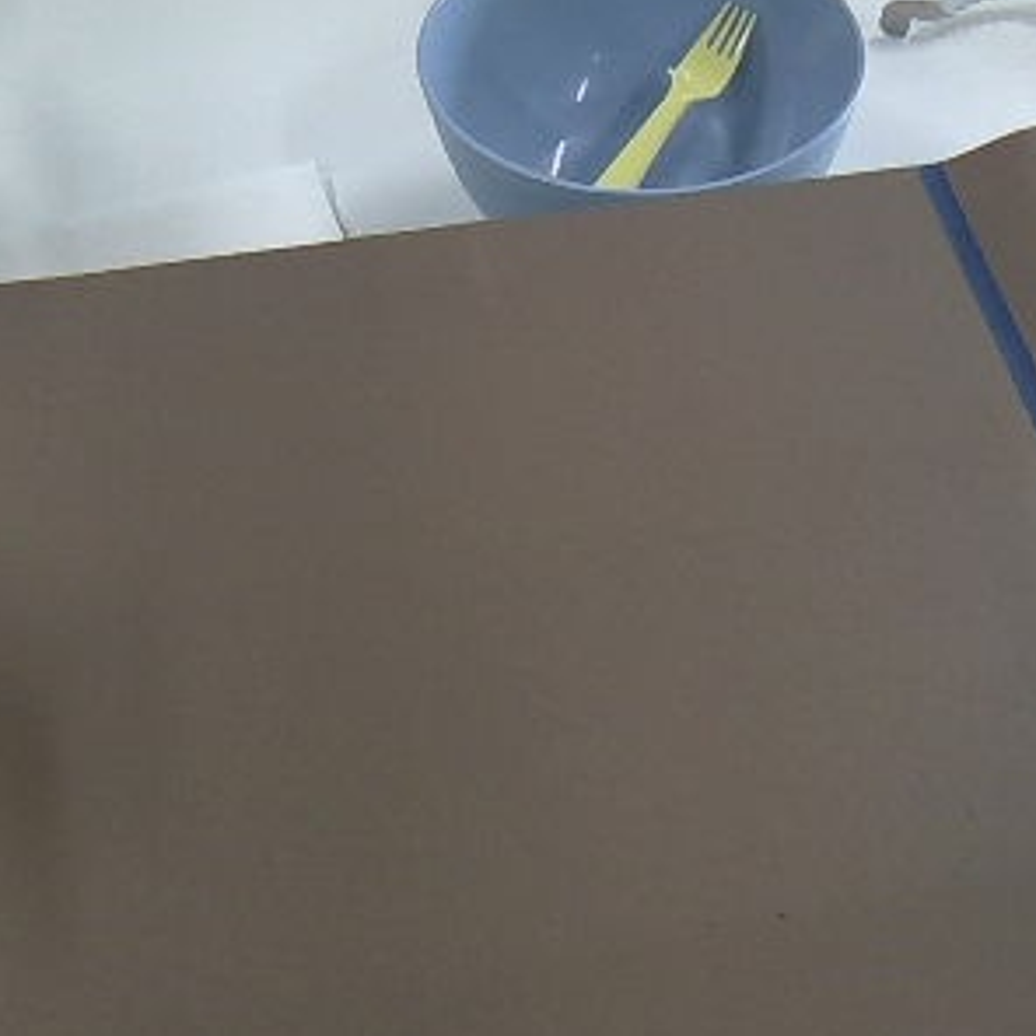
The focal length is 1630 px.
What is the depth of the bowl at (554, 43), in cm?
71.5
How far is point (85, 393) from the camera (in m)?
0.586
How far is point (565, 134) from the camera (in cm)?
76.2
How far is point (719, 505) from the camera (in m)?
0.563
